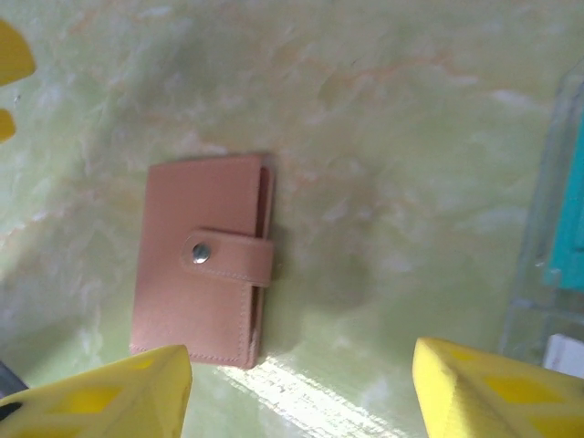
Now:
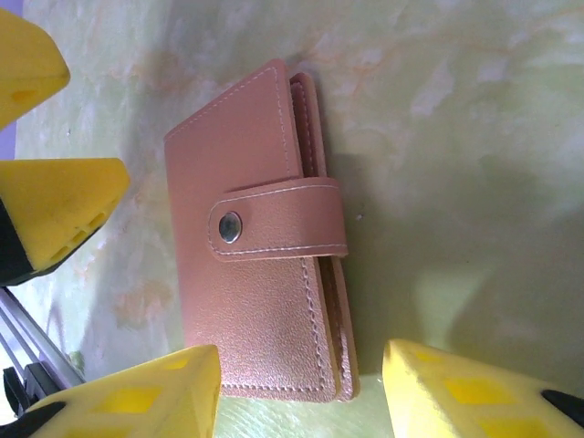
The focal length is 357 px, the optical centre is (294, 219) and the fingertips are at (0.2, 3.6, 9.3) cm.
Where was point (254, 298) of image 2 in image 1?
[203, 300]
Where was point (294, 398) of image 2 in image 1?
[217, 363]
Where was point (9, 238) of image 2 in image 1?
out of view
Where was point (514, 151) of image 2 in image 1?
[364, 256]
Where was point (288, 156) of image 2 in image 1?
[249, 220]
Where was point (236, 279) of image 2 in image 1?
[193, 285]
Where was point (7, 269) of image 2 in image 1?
out of view
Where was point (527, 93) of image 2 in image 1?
[376, 231]
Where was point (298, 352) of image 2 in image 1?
[227, 337]
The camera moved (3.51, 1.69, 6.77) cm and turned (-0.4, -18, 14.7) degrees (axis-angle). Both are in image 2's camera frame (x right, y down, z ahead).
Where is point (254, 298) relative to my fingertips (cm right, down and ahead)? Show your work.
In image 1: (203, 300)
Lens distortion: small
Without the rotation = (203, 300) rotated by (0.4, 18, -14.7) degrees = (338, 302)
Parallax in x = 338 − 254 = 84 px
Pixels from centre = 338 − 294 = 44 px
Depth = (focal length × move right − pixels from centre × move ahead) / parallax = (357 × 3.51 − 44 × 6.77) / 84 = (1253.07 − 297.88) / 84 = 955.19 / 84 = 11.4 cm
Right of the camera = (x − centre x) × depth / focal length = (254 − 294) × 11.4 / 357 = -1.3 cm
Down from the camera = (y − centre y) × depth / focal length = (298 − 219) × 11.4 / 357 = 2.5 cm
From the fingertips = (right, down, depth) − fingertips = (-1.3, 2.5, 11.4) − (0.2, 3.6, 9.3) = (-1.5, -1.1, 2.1) cm
Between the fingers? no
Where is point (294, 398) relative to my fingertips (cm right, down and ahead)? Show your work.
In image 1: (217, 363)
Lens distortion: small
Without the rotation = (217, 363) rotated by (0.4, 18, -14.7) degrees = (368, 360)
Parallax in x = 368 − 294 = 74 px
Pixels from centre = 368 − 294 = 74 px
Depth = (focal length × move right − pixels from centre × move ahead) / parallax = (357 × 3.51 − 74 × 6.77) / 74 = (1253.07 − 500.98) / 74 = 752.09 / 74 = 10.2 cm
Right of the camera = (x − centre x) × depth / focal length = (294 − 294) × 10.2 / 357 = 0.0 cm
Down from the camera = (y − centre y) × depth / focal length = (398 − 219) × 10.2 / 357 = 5.1 cm
From the fingertips = (right, down, depth) − fingertips = (0.0, 5.1, 10.2) − (0.2, 3.6, 9.3) = (-0.2, 1.5, 0.9) cm
Between the fingers? maybe
